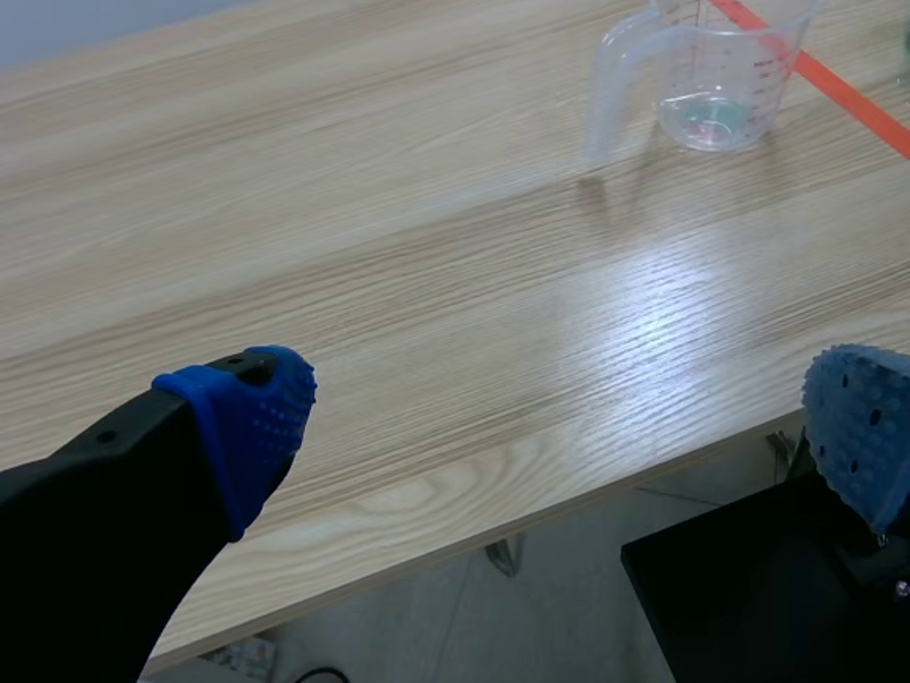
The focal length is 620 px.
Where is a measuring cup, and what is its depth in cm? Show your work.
Pixel: (738, 3)
Edges: (596, 60), (795, 60)
Span in pixels = 795 - 596 = 199 px
Actual span: about 11.2 cm
Depth = focal length * actual span / span in pixels = 620 * 11.2 / 199 = 34.9 cm
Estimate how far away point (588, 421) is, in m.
0.30
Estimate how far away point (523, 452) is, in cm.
29.3
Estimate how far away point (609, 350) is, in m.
0.32
